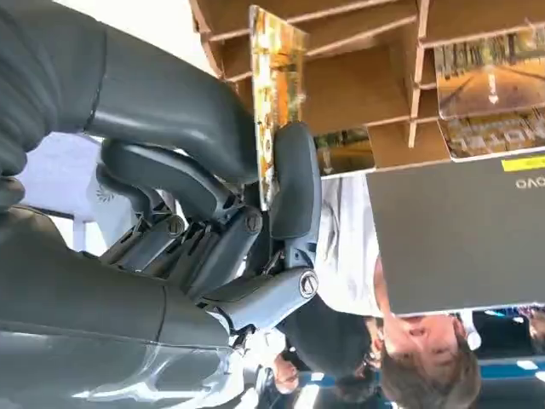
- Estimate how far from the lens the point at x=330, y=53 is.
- 24.1 centimeters
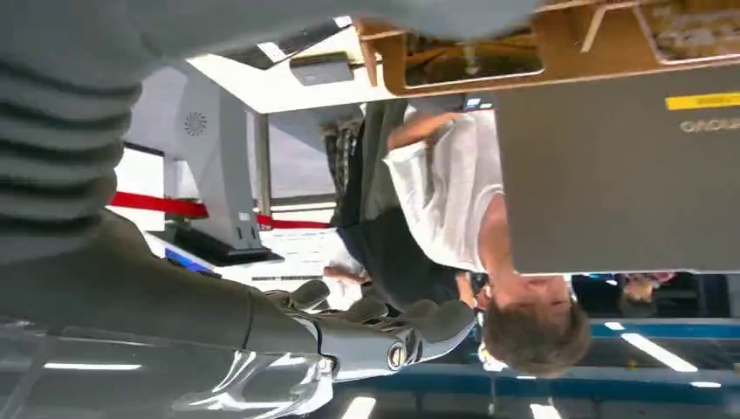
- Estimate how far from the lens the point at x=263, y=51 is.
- 38.9 centimeters
